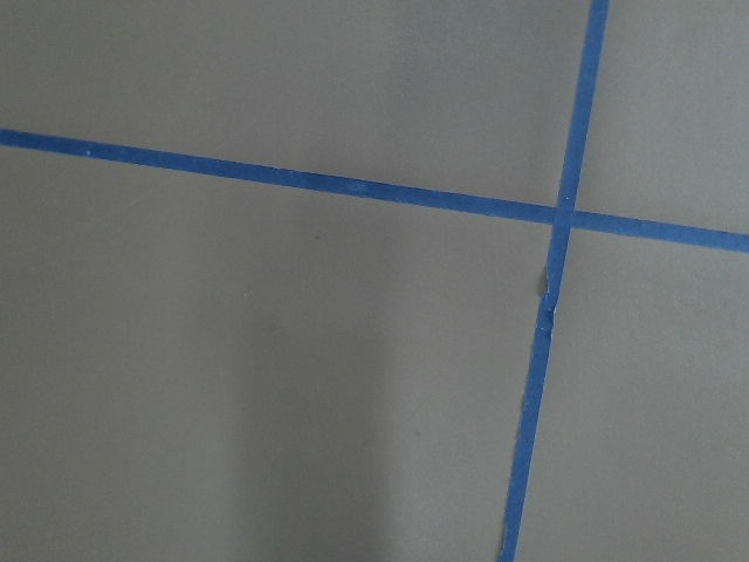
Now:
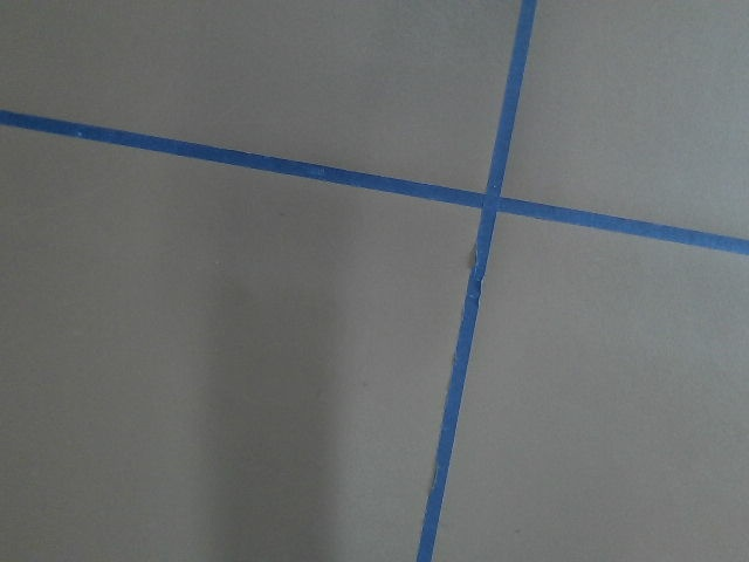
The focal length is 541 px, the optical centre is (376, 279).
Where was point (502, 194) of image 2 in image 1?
[577, 208]
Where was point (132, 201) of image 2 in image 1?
[148, 228]
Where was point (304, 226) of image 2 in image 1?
[344, 251]
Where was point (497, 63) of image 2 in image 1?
[568, 52]
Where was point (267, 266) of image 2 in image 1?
[302, 298]
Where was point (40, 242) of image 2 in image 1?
[48, 277]
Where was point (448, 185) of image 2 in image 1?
[512, 198]
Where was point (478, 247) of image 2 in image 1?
[548, 270]
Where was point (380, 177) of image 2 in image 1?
[431, 191]
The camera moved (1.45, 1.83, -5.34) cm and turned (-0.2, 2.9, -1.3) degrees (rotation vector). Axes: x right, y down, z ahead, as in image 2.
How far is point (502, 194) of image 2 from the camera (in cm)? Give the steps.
In image 1: (577, 208)
Lens distortion: small
With the camera's turn undone = (577, 208) rotated by (0.2, -2.9, 1.3) degrees = (548, 212)
Shift in x = 548 − 502 = 46 px
Pixels from centre = 548 − 376 = 172 px
Depth = (focal length × move right − pixels from centre × move ahead) ÷ shift = (541 × 1.45 − 172 × (-5.34)) ÷ 46 = (784.45 − (-918.48)) ÷ 46 = 1702.93 ÷ 46 = 37.0 cm
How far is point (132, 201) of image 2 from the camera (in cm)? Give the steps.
In image 1: (148, 228)
Lens distortion: small
With the camera's turn undone = (148, 228) rotated by (0.2, -2.9, 1.3) degrees = (116, 219)
Shift in y = 219 − 201 = 18 px
Pixels from centre = 219 − 279 = -60 px
Depth = (focal length × move down − pixels from centre × move ahead) ÷ shift = (541 × 1.83 − (-60) × (-5.34)) ÷ 18 = (990.03 − 320.4) ÷ 18 = 669.63 ÷ 18 = 37.2 cm
